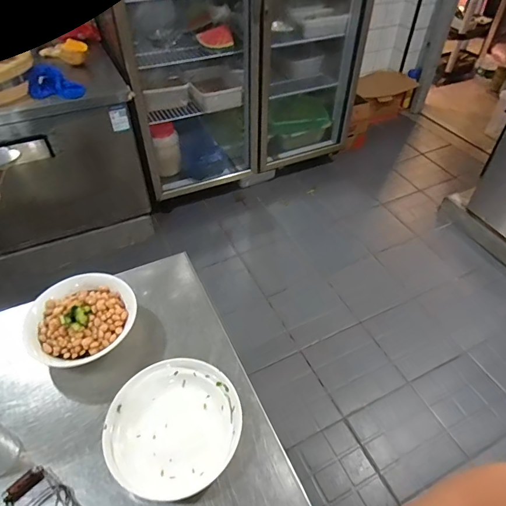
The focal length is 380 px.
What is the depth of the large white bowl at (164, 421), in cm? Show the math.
Endpoints: (171, 358), (171, 502)
True span ≈ 21.6 cm
Span in the image = 502 - 358 = 144 px
Distance = focal length × true span / span in the image = 380 × 21.6 / 144 = 57.0 cm
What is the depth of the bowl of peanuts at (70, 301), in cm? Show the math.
Endpoints: (24, 319), (135, 318)
True span ≈ 20.0 cm
Span in the image = √((135 - 24)² + (319 - 318)²) = 111 px
Distance = focal length × true span / span in the image = 380 × 20.0 / 111 = 68.5 cm
